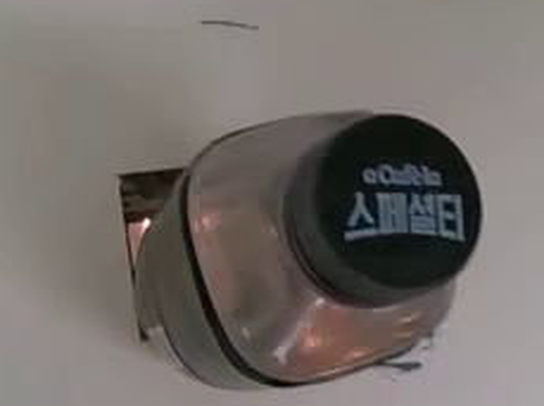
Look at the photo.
The black cap width? Measure in cm. Return JSON.
=> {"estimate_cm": 4.1}
distance camera the bottle
Measure in cm. Return JSON.
=> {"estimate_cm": 19.1}
